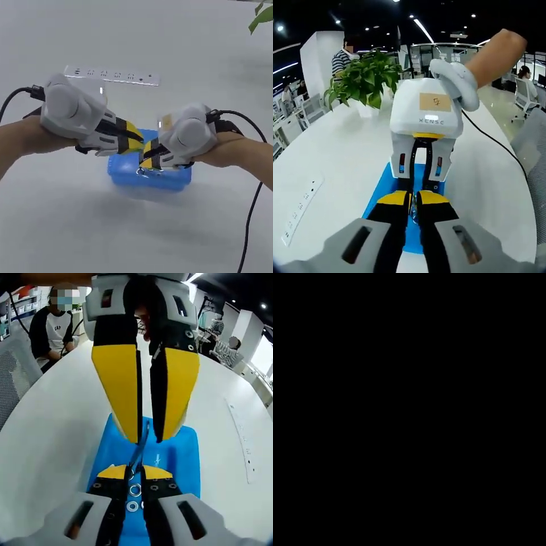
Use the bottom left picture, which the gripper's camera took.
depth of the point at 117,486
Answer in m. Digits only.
0.068

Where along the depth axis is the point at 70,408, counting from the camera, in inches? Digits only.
7.9

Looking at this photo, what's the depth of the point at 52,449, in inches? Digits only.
5.7

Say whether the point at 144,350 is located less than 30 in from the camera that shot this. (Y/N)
Y

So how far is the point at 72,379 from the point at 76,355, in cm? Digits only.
14.5

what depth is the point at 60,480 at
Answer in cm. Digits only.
12.0

